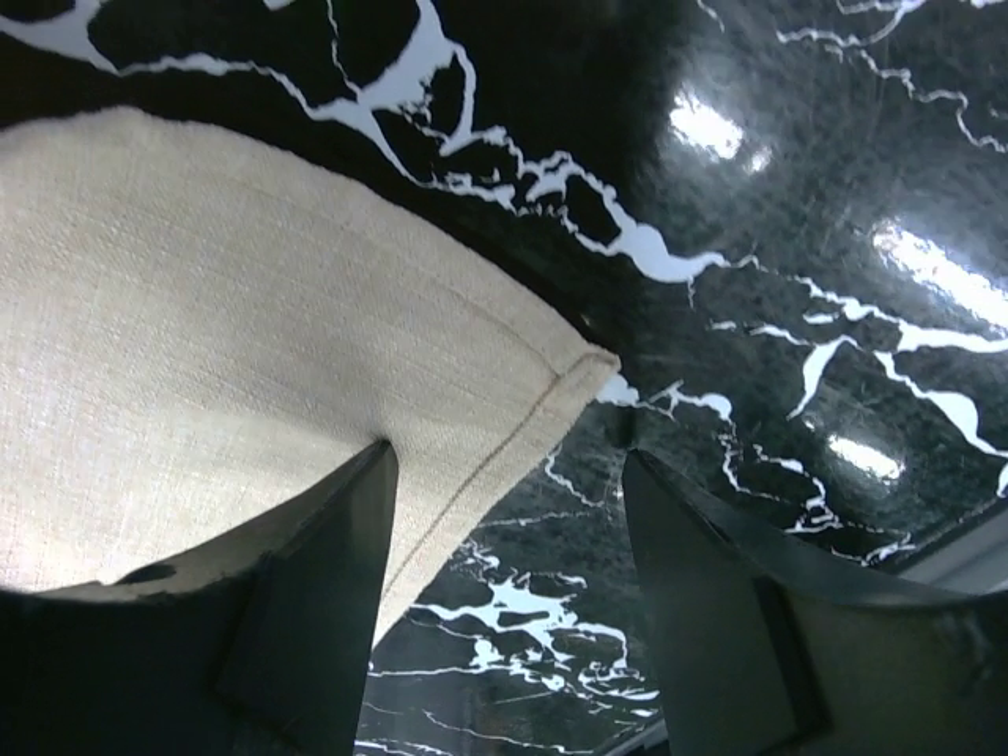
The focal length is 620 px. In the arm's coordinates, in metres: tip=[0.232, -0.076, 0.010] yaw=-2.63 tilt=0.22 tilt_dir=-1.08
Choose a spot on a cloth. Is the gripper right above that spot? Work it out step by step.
Cloth: at (226, 318)
Going straight down, the gripper lands at: (503, 458)
Offset right in the picture: about -0.056 m
Offset up in the picture: about 0.042 m
Picture right, in the arm's axes = (cos(yaw), sin(yaw)) = (cos(-2.63), sin(-2.63)) = (-0.872, -0.490)
Picture up, in the arm's axes = (-sin(yaw), cos(yaw)) = (0.490, -0.872)
Move = offset right * picture right + offset up * picture up = -0.056 * (-0.872, -0.490) + 0.042 * (0.490, -0.872) = (0.069, -0.009) m
Goal = tip + move = (0.232, -0.076) + (0.069, -0.009) = (0.301, -0.085) m
Length of the move = sqrt(0.069^2 + (-0.009)^2) = 0.070 m
Lined up (within 0.02 m)? 0.070 >= 0.02, so no
